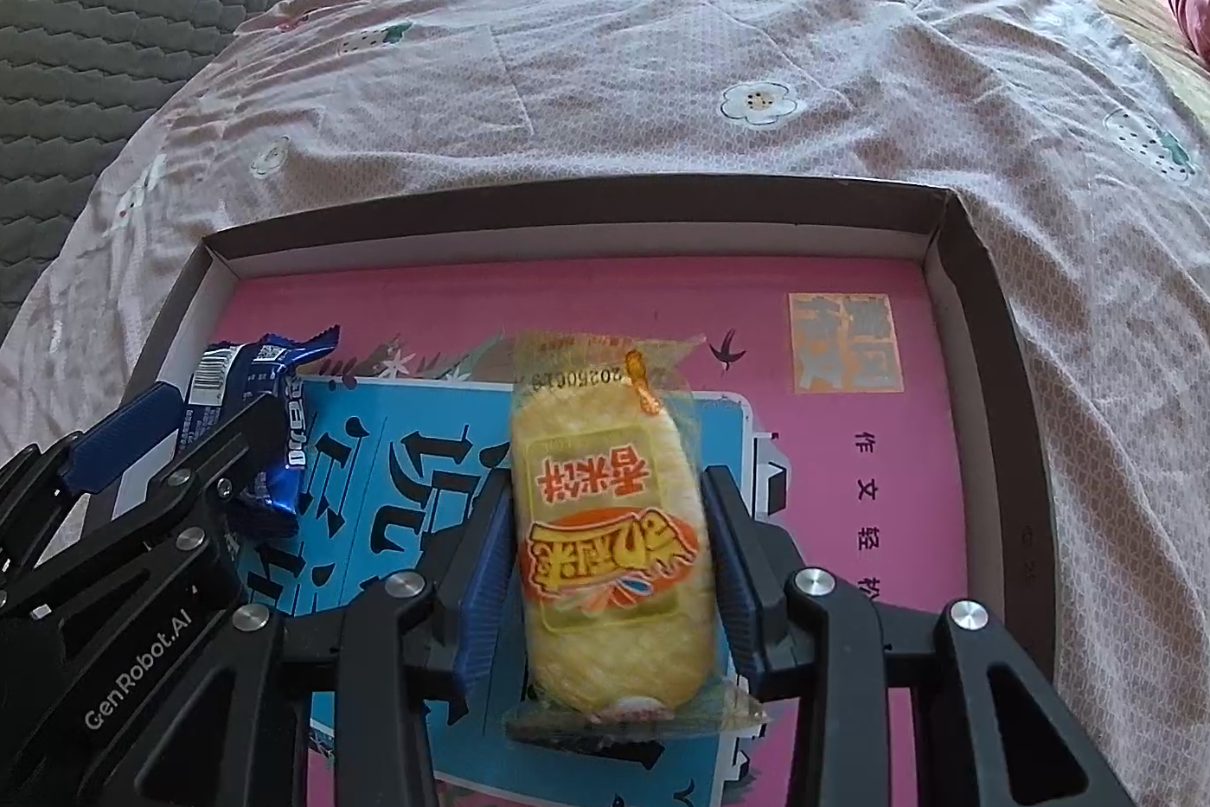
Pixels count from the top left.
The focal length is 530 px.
The physical width of the yellow snack packet at x=615, y=558 comes out to 3.6 centimetres.
From where the picture was taken, the blue snack packet at x=230, y=374 is about 14.6 centimetres away.
The yellow snack packet at x=615, y=558 has a depth from the camera of 9.3 centimetres.
